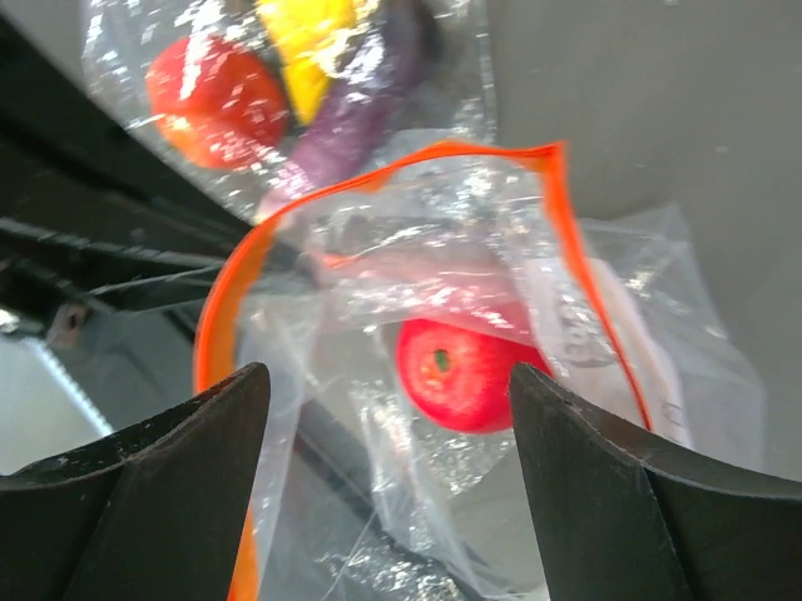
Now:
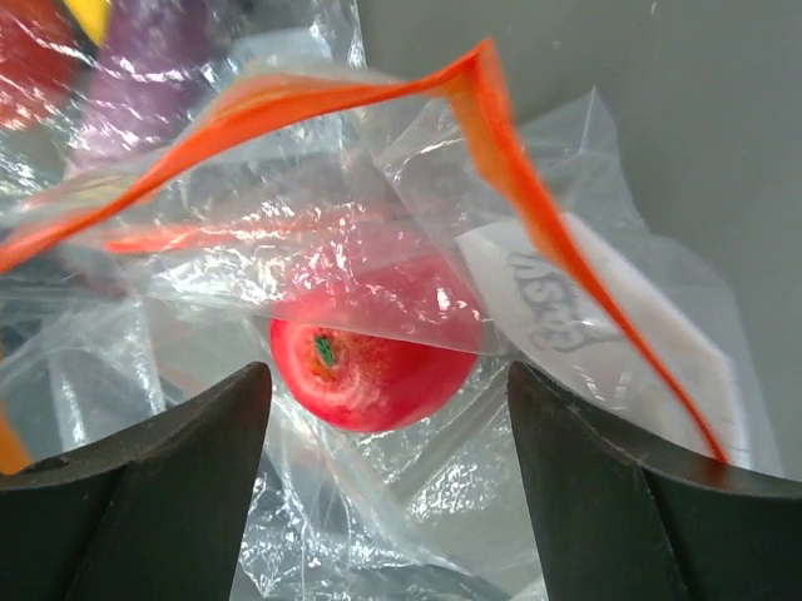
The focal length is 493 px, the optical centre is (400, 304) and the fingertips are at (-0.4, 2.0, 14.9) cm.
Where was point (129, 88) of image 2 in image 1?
[321, 156]
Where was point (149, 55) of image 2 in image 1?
[340, 137]
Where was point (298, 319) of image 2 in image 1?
[425, 334]
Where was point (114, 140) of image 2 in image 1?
[301, 189]
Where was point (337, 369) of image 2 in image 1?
[446, 376]
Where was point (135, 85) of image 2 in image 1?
[326, 155]
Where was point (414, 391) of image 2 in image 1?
[500, 401]
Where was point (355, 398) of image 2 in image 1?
[455, 401]
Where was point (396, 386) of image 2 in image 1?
[488, 395]
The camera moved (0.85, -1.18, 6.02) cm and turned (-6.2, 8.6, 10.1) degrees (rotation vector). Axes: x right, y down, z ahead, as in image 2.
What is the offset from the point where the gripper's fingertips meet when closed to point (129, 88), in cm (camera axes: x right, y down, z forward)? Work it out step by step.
Same point in image 1: (321, 156)
Lens distortion: small
With the camera's turn undone = (321, 156) rotated by (6.2, -8.6, -10.1) degrees = (206, 113)
Parallax in x = 206 - 129 = 77 px
Pixels from centre = 206 - 400 = -194 px
Depth = (focal length * move right - pixels from centre * move ahead) / parallax = (493 * 0.85 - (-194) * 6.02) / 77 = (419.05 - (-1167.88)) / 77 = 1586.93 / 77 = 20.6 cm
Right of the camera ~ -11.5 cm
Down from the camera ~ -9.2 cm
From the fingertips = (right, down, depth) - fingertips = (-11.5, -9.2, 20.6) - (-0.4, 2.0, 14.9) = (-11.1, -11.2, 5.7) cm
Between the fingers? no
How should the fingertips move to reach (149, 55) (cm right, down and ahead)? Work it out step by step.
Same point in image 1: (340, 137)
Lens distortion: small
With the camera's turn undone = (340, 137) rotated by (6.2, -8.6, -10.1) degrees = (223, 89)
Parallax in x = 223 - 149 = 74 px
Pixels from centre = 223 - 400 = -177 px
Depth = (focal length * move right - pixels from centre * move ahead) / parallax = (493 * 0.85 - (-177) * 6.02) / 74 = (419.05 - (-1065.54)) / 74 = 1484.59 / 74 = 20.1 cm
Right of the camera ~ -10.4 cm
Down from the camera ~ -10.3 cm
From the fingertips = (right, down, depth) - fingertips = (-10.4, -10.3, 20.1) - (-0.4, 2.0, 14.9) = (-10.0, -12.3, 5.2) cm
Between the fingers? no
